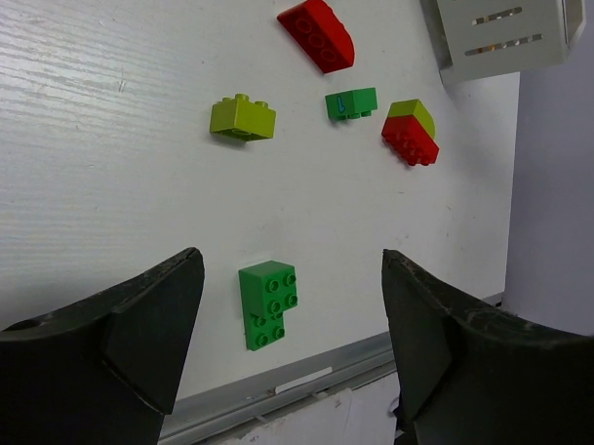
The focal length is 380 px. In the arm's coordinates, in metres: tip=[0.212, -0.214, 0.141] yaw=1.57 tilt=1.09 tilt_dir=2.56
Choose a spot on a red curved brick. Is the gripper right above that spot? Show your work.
Red curved brick: at (310, 22)
Where the gripper would land: (149, 234)
Error right in the image ≈ 0.110 m
Error up in the image ≈ 0.154 m
Image right, in the arm's axes = (cos(yaw), sin(yaw)) = (cos(1.57), sin(1.57)) = (0.001, 1.000)
Image up, in the arm's axes = (-sin(yaw), cos(yaw)) = (-1.000, 0.001)
Move = error right × image right + error up × image up = 0.110 × (0.001, 1.000) + 0.154 × (-1.000, 0.001) = (-0.154, 0.110) m
New position = tip + move = (0.212, -0.214) + (-0.154, 0.110) = (0.058, -0.104) m
Distance to move = √((-0.154)² + 0.110²) = 0.189 m
Lined up (within 0.02 m)? 0.189 ≥ 0.02, so no
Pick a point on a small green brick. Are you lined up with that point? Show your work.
Small green brick: at (267, 283)
Where the gripper would land: (149, 234)
Error right in the image ≈ 0.070 m
Error up in the image ≈ -0.038 m
Image right, in the arm's axes = (cos(yaw), sin(yaw)) = (cos(1.57), sin(1.57)) = (0.001, 1.000)
Image up, in the arm's axes = (-sin(yaw), cos(yaw)) = (-1.000, 0.001)
Move = error right × image right + error up × image up = 0.070 × (0.001, 1.000) + (-0.038) × (-1.000, 0.001) = (0.038, 0.070) m
New position = tip + move = (0.212, -0.214) + (0.038, 0.070) = (0.250, -0.144) m
Distance to move = √(0.038² + 0.070²) = 0.080 m
Lined up (within 0.02 m)? 0.080 ≥ 0.02, so no
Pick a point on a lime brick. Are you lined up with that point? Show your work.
Lime brick: at (244, 120)
Where the gripper would land: (149, 234)
Error right in the image ≈ 0.047 m
Error up in the image ≈ 0.072 m
Image right, in the arm's axes = (cos(yaw), sin(yaw)) = (cos(1.57), sin(1.57)) = (0.001, 1.000)
Image up, in the arm's axes = (-sin(yaw), cos(yaw)) = (-1.000, 0.001)
Move = error right × image right + error up × image up = 0.047 × (0.001, 1.000) + 0.072 × (-1.000, 0.001) = (-0.072, 0.047) m
New position = tip + move = (0.212, -0.214) + (-0.072, 0.047) = (0.140, -0.167) m
Distance to move = √((-0.072)² + 0.047²) = 0.086 m
Lined up (within 0.02 m)? 0.086 ≥ 0.02, so no
